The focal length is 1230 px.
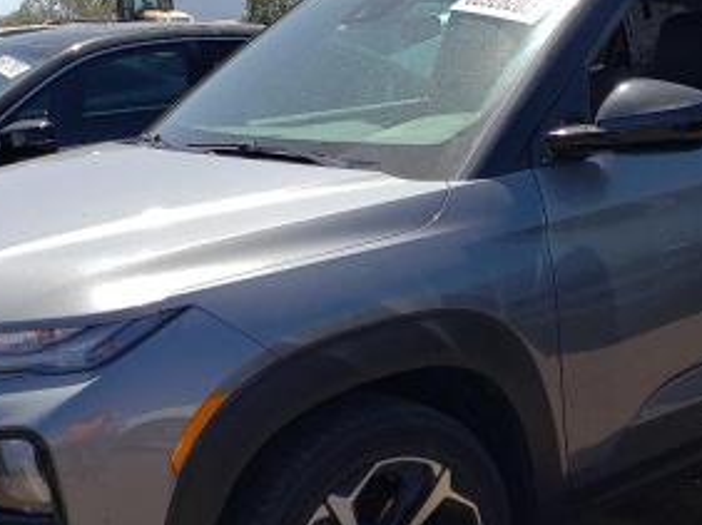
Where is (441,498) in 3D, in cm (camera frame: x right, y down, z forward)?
(21, 55, 282)

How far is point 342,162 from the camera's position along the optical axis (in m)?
3.12

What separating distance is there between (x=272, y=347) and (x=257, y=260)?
0.69 feet

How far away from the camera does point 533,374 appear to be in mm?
2909

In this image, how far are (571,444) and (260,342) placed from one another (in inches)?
37.6

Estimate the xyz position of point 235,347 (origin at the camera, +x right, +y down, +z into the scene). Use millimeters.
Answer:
(-228, 168, 2465)

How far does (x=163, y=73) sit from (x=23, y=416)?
4.22 metres

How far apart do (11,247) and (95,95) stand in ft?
11.3

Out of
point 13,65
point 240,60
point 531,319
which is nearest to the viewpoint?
point 531,319

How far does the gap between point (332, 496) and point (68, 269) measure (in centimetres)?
72

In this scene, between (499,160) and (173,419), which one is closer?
(173,419)

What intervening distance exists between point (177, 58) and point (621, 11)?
359 cm

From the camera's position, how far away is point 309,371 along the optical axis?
2.54 metres

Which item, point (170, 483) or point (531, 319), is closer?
point (170, 483)

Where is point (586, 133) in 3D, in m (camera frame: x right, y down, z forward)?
(0.57, -0.31, 2.96)

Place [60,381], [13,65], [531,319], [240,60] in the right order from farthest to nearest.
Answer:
[13,65]
[240,60]
[531,319]
[60,381]

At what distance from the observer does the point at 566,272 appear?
2.95m

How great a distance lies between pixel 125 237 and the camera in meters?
2.71

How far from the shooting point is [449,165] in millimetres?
2953

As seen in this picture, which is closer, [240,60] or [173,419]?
[173,419]

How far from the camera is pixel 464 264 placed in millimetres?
2793

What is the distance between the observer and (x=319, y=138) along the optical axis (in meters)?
3.34

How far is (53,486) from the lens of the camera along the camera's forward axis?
7.68ft
